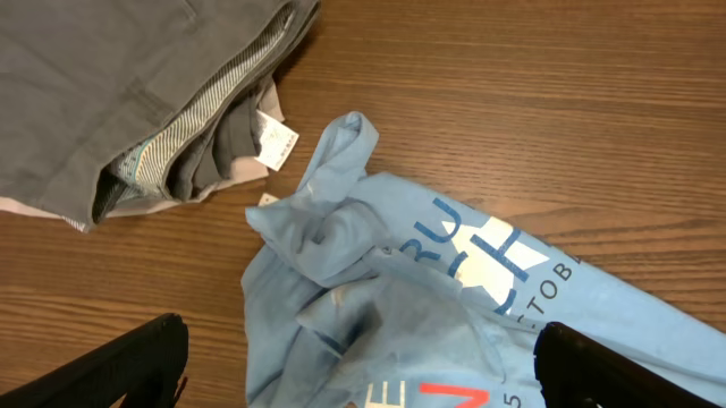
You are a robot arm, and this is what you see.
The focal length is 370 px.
1. Could you tell me how far to the left or right the fabric located at (406, 292) is from the fingers? In inches, please. Format: JSON Positive means right.
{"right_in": 1.3}
2. fingertips to the fabric located at (406, 292), forward component along the tool axis only? In inches, please. Format: JSON
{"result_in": 6.1}
